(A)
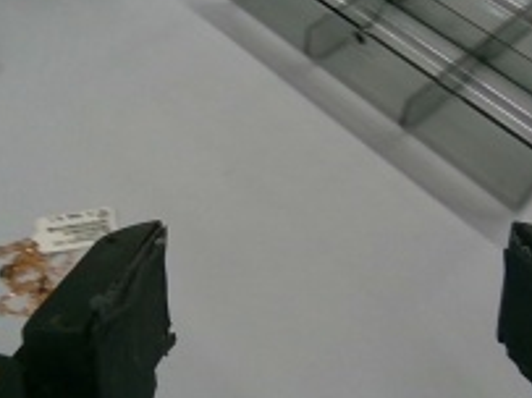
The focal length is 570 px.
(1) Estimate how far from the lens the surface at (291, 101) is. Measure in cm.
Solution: 27.4 centimeters
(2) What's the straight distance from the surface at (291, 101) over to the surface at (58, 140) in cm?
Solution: 10.8 centimeters
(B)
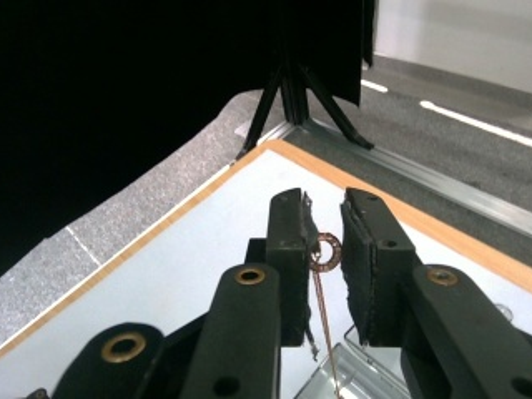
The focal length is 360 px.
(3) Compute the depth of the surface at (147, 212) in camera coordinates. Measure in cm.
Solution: 145.8 centimeters
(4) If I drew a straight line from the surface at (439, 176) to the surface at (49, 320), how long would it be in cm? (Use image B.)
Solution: 121.4 centimeters
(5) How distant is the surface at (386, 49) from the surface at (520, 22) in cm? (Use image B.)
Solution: 58.6 centimeters
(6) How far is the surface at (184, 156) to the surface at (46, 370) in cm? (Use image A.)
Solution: 19.3 centimeters
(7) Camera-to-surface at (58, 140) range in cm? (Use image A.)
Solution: 26.1 centimeters
